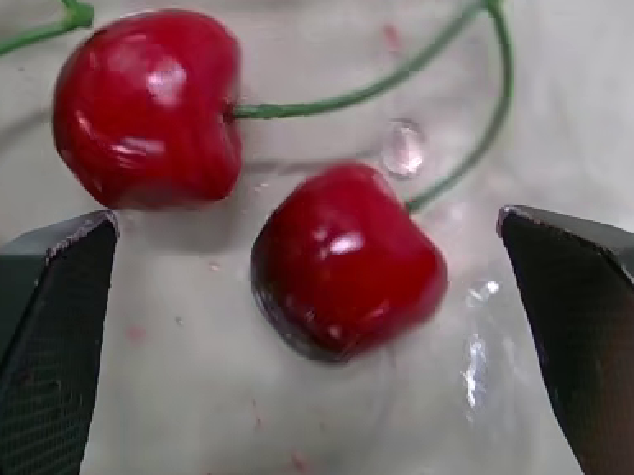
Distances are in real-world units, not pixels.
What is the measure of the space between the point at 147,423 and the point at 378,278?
2.10 inches

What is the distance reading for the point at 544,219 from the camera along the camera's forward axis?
10.0 cm

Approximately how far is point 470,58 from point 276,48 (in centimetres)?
3.7

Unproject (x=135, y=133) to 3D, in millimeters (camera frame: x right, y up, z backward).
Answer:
(-25, 14, -86)

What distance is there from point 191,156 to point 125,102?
12 mm

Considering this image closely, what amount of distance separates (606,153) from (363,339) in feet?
0.22

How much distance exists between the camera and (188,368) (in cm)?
11.9

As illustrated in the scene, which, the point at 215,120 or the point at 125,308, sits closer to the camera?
the point at 215,120

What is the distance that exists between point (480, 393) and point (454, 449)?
0.47 inches

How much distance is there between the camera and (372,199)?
0.324 ft

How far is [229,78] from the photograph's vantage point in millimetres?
95

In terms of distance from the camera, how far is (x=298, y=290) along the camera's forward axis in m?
0.10

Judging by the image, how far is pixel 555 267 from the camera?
9.4cm

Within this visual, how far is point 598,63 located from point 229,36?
7.5 centimetres

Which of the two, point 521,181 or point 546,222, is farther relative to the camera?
point 521,181

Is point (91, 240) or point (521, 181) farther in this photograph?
point (521, 181)

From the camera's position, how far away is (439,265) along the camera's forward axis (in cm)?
10.1

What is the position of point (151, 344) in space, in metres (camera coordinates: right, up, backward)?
(-0.030, -0.019, -0.117)

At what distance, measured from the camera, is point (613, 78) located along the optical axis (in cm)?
12.9

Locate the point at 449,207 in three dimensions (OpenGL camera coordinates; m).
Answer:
(0.025, 0.006, -0.126)

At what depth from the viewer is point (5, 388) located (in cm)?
6.0
